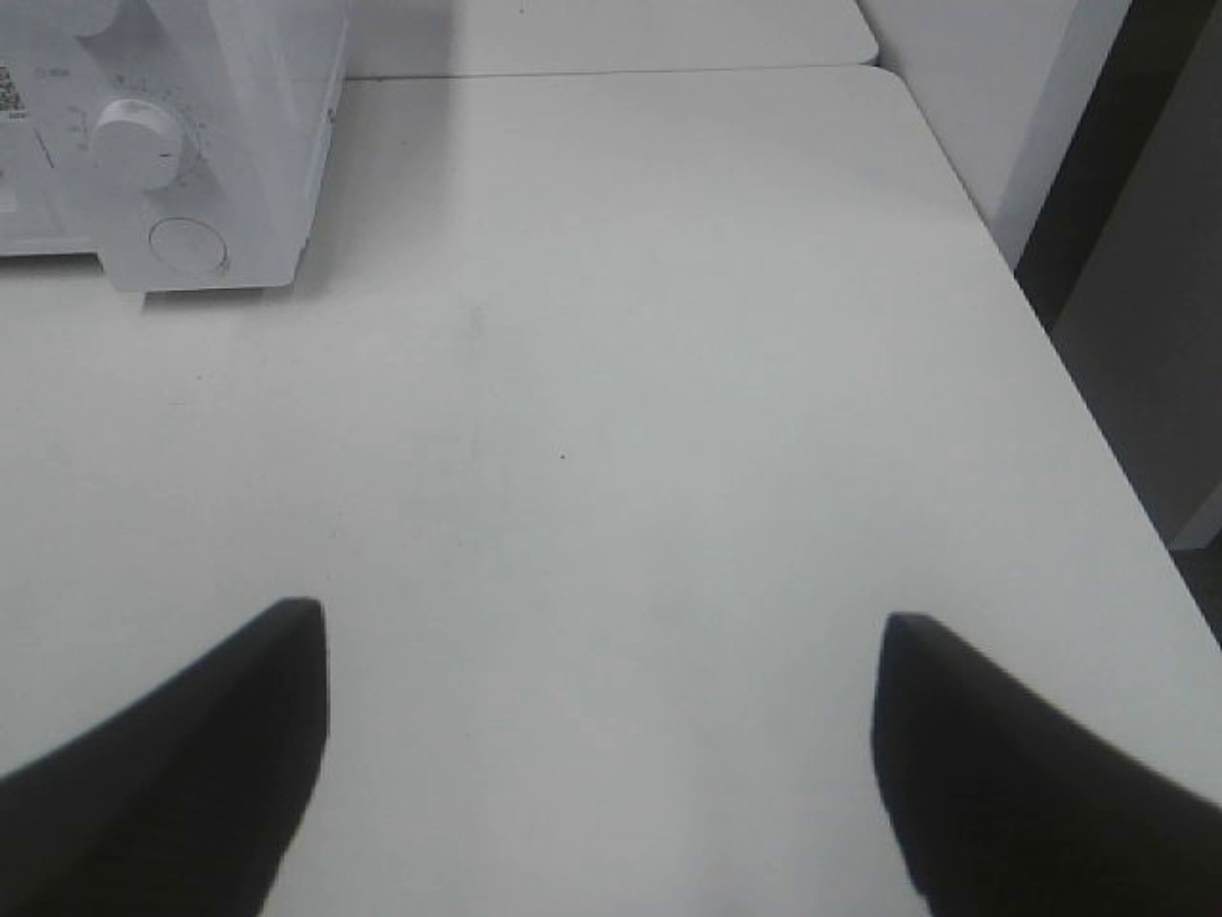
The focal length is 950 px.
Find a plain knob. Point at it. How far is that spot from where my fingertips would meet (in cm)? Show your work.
Where the fingertips would meet: at (614, 672), depth ≈ 12.0 cm
Plain knob: at (138, 142), depth ≈ 41.7 cm
Forward = object depth - fingertip depth = 41.7 - 12.0 = 29.7 cm
Right of the fingertips ≈ -20.5 cm
Down from the fingertips ≈ -15.3 cm
Total distance = sqrt(forward^2 + right^2 + down^2) = sqrt(29.7^2 + (-20.5)^2 + (-15.3)^2) = 39.2 cm
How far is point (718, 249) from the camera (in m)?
0.55
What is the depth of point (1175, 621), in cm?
39.5
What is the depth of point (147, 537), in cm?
41.3
